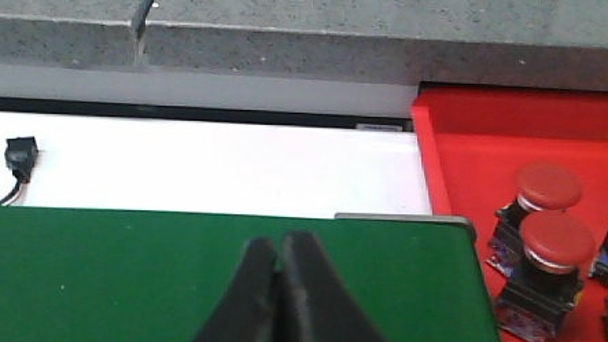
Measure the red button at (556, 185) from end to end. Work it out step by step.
True span ≈ 3.6 cm
Edge pixels: (516, 185), (579, 185)
Span in the image = 579 - 516 = 63 px
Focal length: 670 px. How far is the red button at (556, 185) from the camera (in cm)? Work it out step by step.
Depth = focal length · true span / span in the image = 670 · 3.6 / 63 = 38.3 cm
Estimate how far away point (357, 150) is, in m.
0.537
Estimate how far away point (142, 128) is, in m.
0.553
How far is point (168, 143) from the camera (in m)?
0.538
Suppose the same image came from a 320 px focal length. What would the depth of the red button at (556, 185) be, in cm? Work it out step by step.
Depth = focal length · true span / span in the image = 320 · 3.6 / 63 = 18.3 cm
